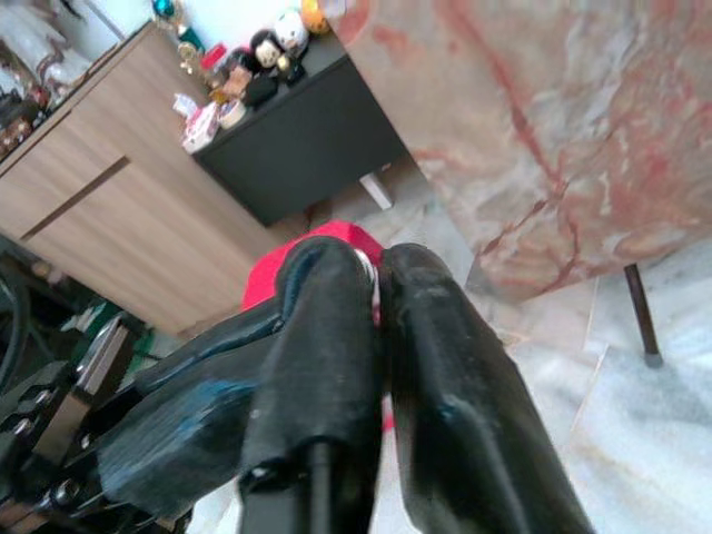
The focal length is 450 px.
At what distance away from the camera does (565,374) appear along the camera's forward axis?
2.911 ft

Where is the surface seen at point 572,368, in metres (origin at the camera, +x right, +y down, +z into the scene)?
(0.429, 0.215, 0.887)

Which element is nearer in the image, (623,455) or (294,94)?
(623,455)

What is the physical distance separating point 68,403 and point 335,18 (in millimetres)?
483

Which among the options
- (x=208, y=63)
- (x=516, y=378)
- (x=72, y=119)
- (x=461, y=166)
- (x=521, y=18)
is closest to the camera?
(x=516, y=378)

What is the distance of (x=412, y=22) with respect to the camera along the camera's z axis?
489 millimetres

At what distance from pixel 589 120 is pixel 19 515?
0.61 metres

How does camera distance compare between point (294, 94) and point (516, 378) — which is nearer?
point (516, 378)

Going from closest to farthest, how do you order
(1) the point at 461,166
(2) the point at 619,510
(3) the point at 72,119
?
(1) the point at 461,166
(2) the point at 619,510
(3) the point at 72,119

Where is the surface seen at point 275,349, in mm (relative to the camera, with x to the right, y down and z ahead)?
(-11, 13, 63)

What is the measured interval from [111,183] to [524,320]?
1147 millimetres

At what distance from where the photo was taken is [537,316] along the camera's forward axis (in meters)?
1.00

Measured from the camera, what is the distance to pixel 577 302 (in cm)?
96.4

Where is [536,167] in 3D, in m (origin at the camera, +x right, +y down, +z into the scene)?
(0.238, -0.122, 0.591)

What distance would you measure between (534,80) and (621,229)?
0.27 m

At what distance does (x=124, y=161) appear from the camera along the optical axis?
120.6cm

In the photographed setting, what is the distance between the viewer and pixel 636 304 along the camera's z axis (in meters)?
0.76

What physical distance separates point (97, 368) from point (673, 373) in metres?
0.92

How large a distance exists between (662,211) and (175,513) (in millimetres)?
708

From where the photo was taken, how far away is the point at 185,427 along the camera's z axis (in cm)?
8.9

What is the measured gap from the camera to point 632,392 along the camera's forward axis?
0.80m

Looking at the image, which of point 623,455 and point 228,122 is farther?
point 228,122

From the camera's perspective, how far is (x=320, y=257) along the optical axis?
0.09 m
